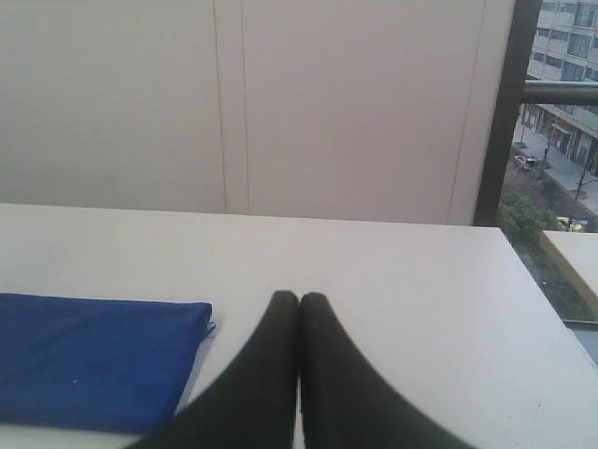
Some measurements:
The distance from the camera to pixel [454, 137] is 99.8 cm.
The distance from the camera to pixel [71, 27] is 93.1 cm.
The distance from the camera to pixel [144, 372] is 45.8 cm.
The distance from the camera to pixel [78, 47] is 94.4 cm.
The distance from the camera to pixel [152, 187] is 105.8 cm.
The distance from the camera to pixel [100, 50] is 94.5 cm.
